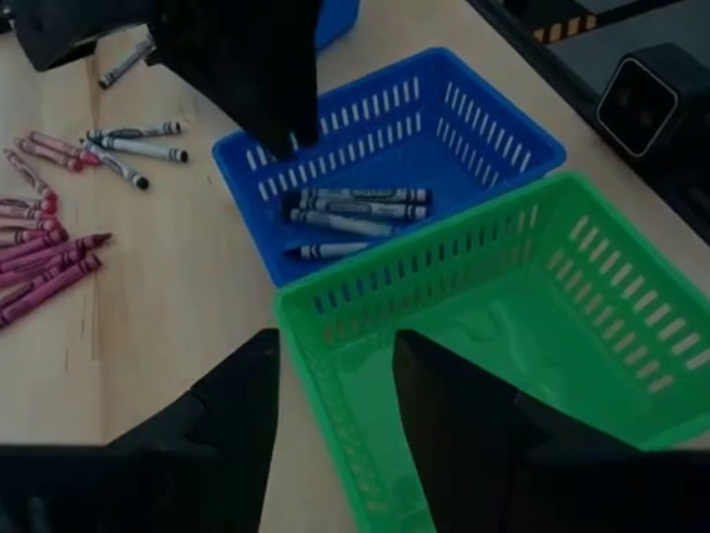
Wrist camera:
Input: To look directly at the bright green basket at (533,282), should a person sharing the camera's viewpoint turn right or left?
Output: right
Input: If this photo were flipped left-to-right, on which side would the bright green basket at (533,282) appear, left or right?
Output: left
